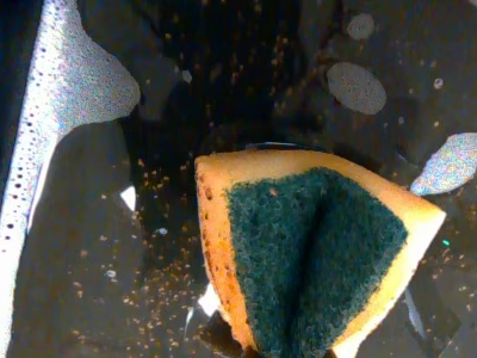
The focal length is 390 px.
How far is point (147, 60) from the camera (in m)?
0.09
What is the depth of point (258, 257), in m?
0.08
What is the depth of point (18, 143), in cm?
8.8
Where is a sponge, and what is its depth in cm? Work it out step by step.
Position in the image: (320, 233)
Edge pixels: (201, 231), (373, 328)
Span in the image = sqrt((373 - 201)^2 + (328 - 231)^2) = 197 px
Real span ≈ 4.4 cm
Distance = focal length * real span / span in the image = 390 * 4.4 / 197 = 8.7 cm
